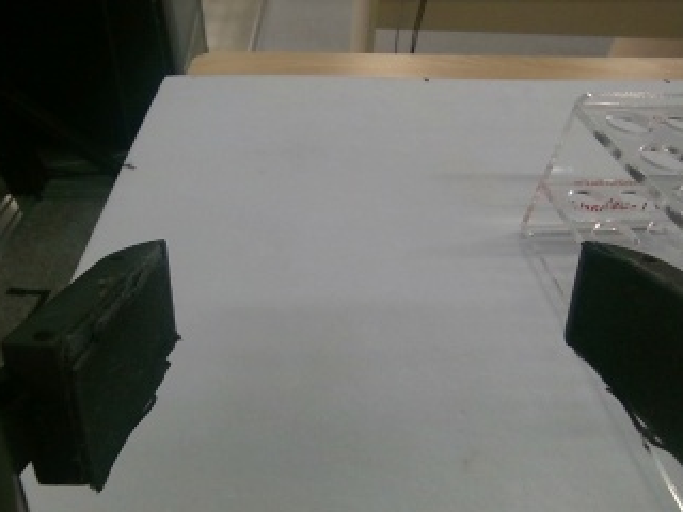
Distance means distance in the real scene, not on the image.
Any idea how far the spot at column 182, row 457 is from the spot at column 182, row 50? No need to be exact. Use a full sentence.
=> The direct distance between the spot at column 182, row 457 and the spot at column 182, row 50 works out to 1456 mm.
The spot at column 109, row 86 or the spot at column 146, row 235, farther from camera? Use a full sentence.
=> Of the spot at column 109, row 86 and the spot at column 146, row 235, the more remote from the camera is the spot at column 109, row 86.
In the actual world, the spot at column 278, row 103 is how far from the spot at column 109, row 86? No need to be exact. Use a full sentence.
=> As the crow flies, the spot at column 278, row 103 to the spot at column 109, row 86 is 1121 mm.
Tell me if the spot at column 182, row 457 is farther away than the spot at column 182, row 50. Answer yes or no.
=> No.
